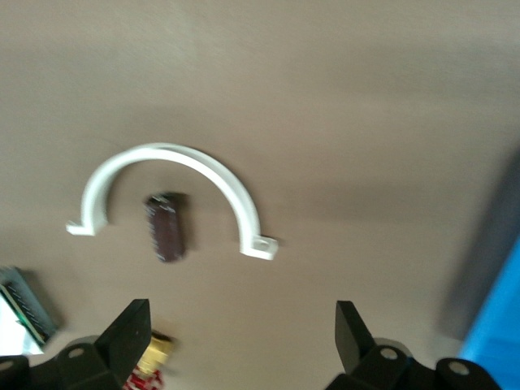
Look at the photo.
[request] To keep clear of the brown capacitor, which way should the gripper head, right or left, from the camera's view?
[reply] right
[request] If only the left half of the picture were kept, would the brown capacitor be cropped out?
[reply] no
